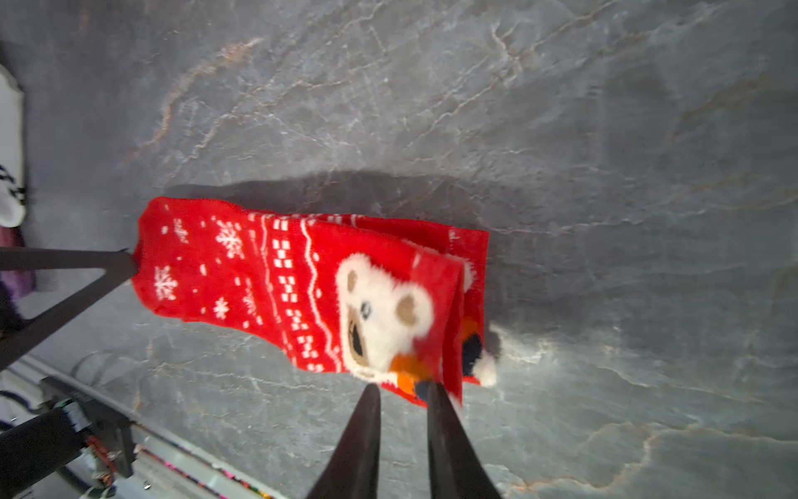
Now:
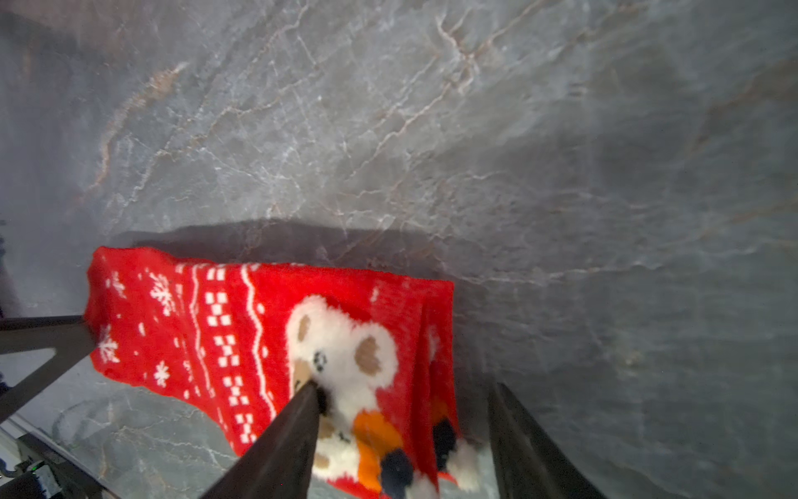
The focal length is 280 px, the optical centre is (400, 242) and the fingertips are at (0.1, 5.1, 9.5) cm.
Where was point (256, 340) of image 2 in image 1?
[311, 283]
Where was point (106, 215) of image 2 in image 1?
[162, 169]
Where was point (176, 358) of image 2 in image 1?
[236, 294]
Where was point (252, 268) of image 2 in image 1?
[309, 222]
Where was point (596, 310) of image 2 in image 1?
[593, 253]
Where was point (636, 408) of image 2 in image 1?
[616, 325]
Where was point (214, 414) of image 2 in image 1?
[276, 338]
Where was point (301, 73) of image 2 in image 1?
[371, 58]
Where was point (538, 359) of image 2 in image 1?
[547, 291]
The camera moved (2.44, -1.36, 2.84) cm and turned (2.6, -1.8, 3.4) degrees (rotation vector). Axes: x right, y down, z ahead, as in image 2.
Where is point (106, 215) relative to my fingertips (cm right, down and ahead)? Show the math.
Match in image 1: (162, 169)
Lens distortion: small
Without the rotation = (162, 169) rotated by (-2.6, 1.8, -3.4) degrees = (176, 198)
Disparity in x = 176 - 106 = 70 px
Pixels from centre = 176 - 400 = -224 px
Depth = (focal length * move right - pixels from centre * move ahead) / disparity = (280 * 2.44 - (-224) * 2.84) / 70 = (683.2 - (-636.16)) / 70 = 1319.36 / 70 = 18.8 cm
Right of the camera = (x - centre x) * depth / focal length = (106 - 400) * 18.8 / 280 = -19.7 cm
Down from the camera = (y - centre y) * depth / focal length = (215 - 242) * 18.8 / 280 = -1.8 cm
From the fingertips = (right, down, depth) - fingertips = (-19.7, -1.8, 18.8) - (0.1, 5.1, 9.5) = (-19.8, -6.9, 9.3) cm
Is that point where the fingertips would close? no
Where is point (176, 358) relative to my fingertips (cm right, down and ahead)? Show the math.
Match in image 1: (236, 294)
Lens distortion: small
Without the rotation = (236, 294) rotated by (-2.6, 1.8, -3.4) degrees = (250, 316)
Disparity in x = 250 - 176 = 74 px
Pixels from centre = 250 - 400 = -150 px
Depth = (focal length * move right - pixels from centre * move ahead) / disparity = (280 * 2.44 - (-150) * 2.84) / 74 = (683.2 - (-426)) / 74 = 1109.2 / 74 = 15.0 cm
Right of the camera ≈ -12.0 cm
Down from the camera ≈ 5.8 cm
From the fingertips = (right, down, depth) - fingertips = (-12.0, 5.8, 15.0) - (0.1, 5.1, 9.5) = (-12.1, 0.7, 5.5) cm
Is that point where the fingertips would close? no
